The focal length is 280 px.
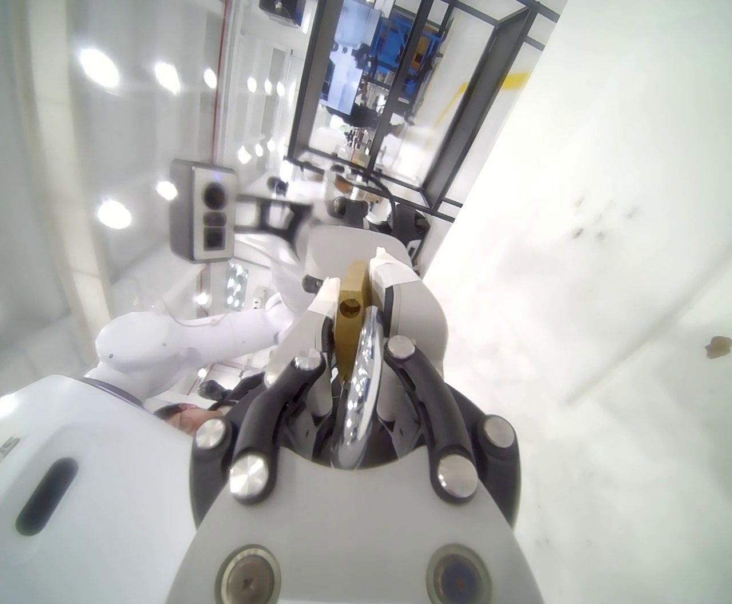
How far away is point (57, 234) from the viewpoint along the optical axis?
2536mm

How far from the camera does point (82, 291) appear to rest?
113.76 inches

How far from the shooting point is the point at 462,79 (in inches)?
112.46

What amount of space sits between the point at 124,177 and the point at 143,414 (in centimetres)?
384.4

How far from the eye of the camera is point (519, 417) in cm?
25.4

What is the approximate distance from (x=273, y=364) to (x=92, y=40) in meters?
3.850

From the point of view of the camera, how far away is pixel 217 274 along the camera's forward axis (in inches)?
204.30

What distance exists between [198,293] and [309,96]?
188.44 inches

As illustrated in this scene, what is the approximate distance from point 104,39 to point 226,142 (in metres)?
2.133

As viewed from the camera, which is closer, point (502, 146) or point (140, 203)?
point (502, 146)

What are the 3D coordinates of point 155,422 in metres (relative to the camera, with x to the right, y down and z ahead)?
(-0.257, 0.167, 0.334)

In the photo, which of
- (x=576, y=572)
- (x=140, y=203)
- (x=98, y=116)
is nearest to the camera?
(x=576, y=572)

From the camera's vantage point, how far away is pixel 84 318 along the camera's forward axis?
3.035 meters

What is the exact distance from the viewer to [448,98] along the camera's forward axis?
3.160m

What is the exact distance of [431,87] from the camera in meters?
3.770

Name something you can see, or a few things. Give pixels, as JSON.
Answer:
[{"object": "shackle", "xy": [361, 366]}]

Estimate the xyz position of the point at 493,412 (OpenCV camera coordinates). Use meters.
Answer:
(0.143, 0.131, 0.289)

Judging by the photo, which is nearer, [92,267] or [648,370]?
[648,370]
